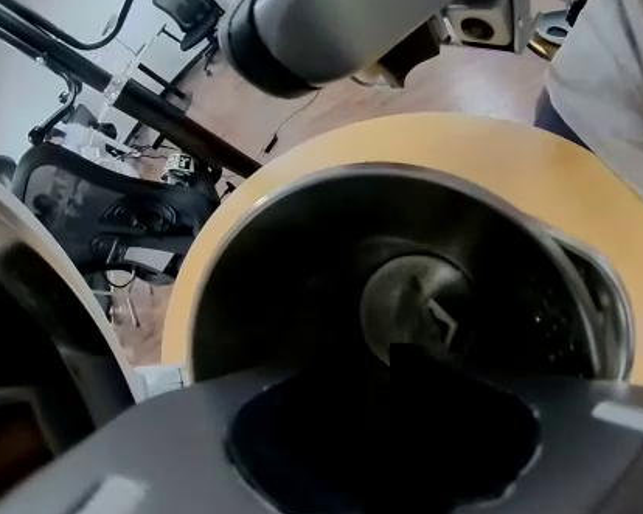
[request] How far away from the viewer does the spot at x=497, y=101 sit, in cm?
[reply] 81.8 cm.
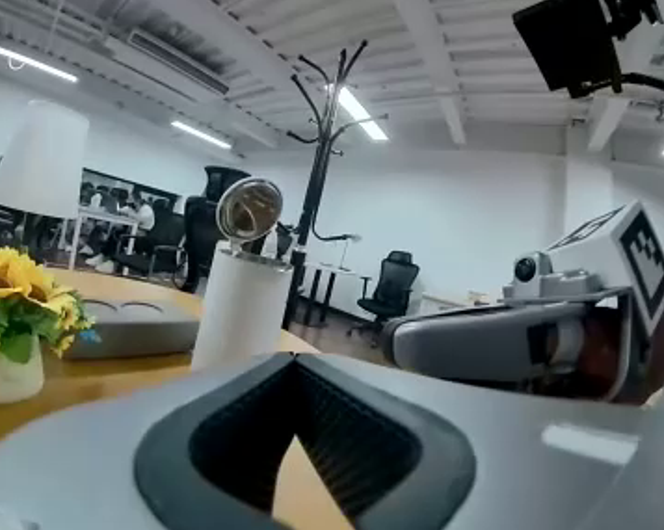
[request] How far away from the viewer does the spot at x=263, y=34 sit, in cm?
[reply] 218.1 cm.
